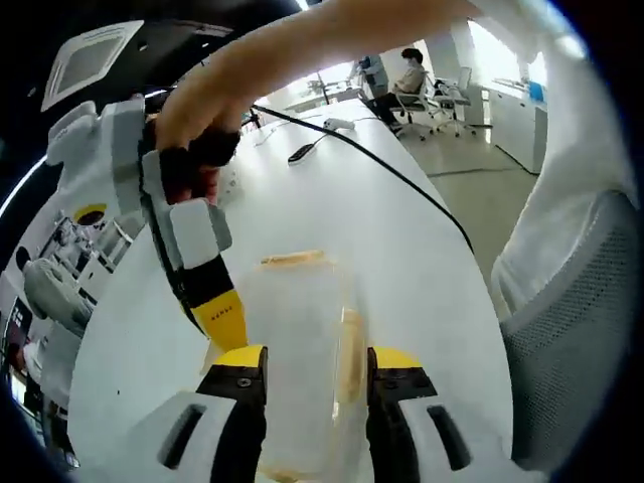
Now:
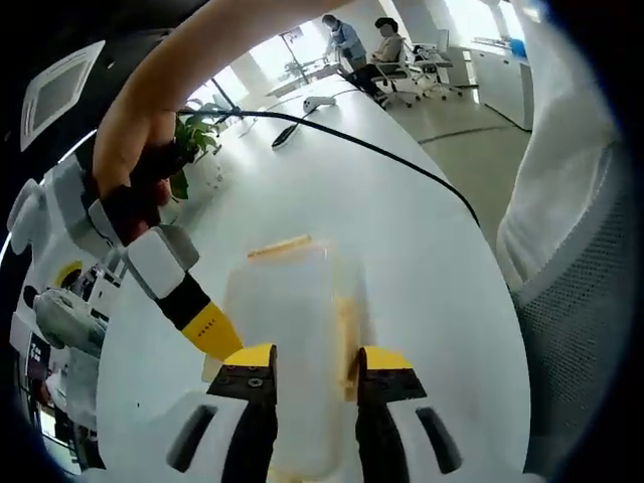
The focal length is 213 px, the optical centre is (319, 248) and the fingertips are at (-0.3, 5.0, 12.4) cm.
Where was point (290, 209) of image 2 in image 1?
[302, 224]
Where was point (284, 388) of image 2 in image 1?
[280, 392]
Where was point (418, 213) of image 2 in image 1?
[421, 242]
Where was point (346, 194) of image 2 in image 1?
[357, 217]
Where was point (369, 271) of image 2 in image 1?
[372, 288]
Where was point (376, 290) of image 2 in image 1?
[378, 306]
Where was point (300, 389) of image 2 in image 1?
[296, 394]
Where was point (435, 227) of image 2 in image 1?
[435, 256]
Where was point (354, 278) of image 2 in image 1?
[358, 293]
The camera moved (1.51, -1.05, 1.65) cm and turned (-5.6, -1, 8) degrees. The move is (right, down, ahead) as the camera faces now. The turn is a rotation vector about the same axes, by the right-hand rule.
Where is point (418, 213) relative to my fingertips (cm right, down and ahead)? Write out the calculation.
In image 1: (421, 242)
Lens distortion: small
Corrected for the turn = (421, 242) rotated by (5.6, 1, -8) degrees = (423, 206)
Parallax in y = 206 - 213 = -7 px, too small to triangulate
Estimated depth: about 22.8 cm
Right of the camera: about 11.5 cm
Down from the camera: about -4.1 cm
From the fingertips = (right, down, depth) - fingertips = (11.5, -4.1, 22.8) - (-0.3, 5.0, 12.4) = (11.8, -9.1, 10.4) cm
If I closed now, would that point be between the fingertips? no
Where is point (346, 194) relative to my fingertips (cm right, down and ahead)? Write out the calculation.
In image 1: (357, 217)
Lens distortion: small
Corrected for the turn = (357, 217) rotated by (5.6, 1, -8) degrees = (355, 190)
Parallax in x = 355 - 346 = 9 px, too small to triangulate
Estimated depth: about 30.2 cm
Right of the camera: about 3.9 cm
Down from the camera: about -7.8 cm
From the fingertips = (right, down, depth) - fingertips = (3.9, -7.8, 30.2) - (-0.3, 5.0, 12.4) = (4.2, -12.8, 17.8) cm
If I closed now, would that point be between the fingertips? no
